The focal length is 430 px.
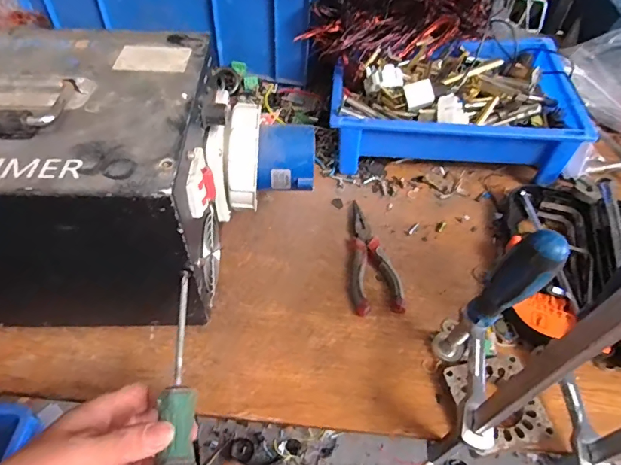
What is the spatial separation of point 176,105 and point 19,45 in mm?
170

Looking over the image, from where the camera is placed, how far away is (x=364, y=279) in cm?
46.6

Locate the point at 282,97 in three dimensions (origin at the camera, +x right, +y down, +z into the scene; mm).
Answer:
(-44, -211, 670)

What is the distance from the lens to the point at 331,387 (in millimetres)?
398

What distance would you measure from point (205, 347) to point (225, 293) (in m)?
0.063

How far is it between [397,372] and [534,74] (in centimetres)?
43.1

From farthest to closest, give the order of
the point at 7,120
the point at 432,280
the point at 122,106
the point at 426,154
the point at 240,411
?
the point at 426,154, the point at 432,280, the point at 240,411, the point at 122,106, the point at 7,120

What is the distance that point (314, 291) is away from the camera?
464mm

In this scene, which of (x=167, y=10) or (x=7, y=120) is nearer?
(x=7, y=120)

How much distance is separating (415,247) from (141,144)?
0.327 m

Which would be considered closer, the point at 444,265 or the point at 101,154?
the point at 101,154

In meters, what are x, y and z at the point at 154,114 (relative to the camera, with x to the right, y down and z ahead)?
(-0.116, -0.088, 0.320)

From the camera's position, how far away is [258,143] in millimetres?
399

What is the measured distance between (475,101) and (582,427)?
0.380 m

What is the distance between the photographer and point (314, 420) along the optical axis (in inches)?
14.95

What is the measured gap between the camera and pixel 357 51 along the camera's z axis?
588mm

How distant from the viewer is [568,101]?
0.545 metres

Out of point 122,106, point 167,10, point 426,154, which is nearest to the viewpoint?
point 122,106

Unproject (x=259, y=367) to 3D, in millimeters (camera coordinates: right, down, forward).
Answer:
(-48, 128, 405)

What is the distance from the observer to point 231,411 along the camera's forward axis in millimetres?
378

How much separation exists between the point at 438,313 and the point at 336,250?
0.131m

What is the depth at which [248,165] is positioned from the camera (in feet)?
1.293

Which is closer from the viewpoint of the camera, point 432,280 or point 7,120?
point 7,120
